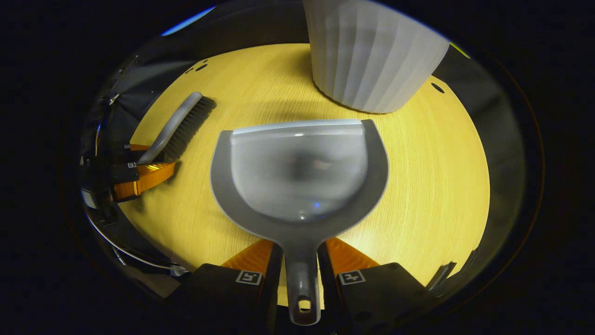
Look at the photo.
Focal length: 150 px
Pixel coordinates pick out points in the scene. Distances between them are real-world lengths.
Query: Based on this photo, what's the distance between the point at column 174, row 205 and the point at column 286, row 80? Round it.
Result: 32 centimeters
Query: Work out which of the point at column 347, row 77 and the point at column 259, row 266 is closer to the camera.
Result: The point at column 259, row 266
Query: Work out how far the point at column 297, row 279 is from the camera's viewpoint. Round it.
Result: 9 centimeters
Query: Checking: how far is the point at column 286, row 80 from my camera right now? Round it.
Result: 23 centimeters
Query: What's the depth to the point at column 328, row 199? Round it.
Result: 15 centimeters
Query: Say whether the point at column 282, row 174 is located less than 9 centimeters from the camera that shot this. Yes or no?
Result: No
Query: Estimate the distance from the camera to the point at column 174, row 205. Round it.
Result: 17 centimeters
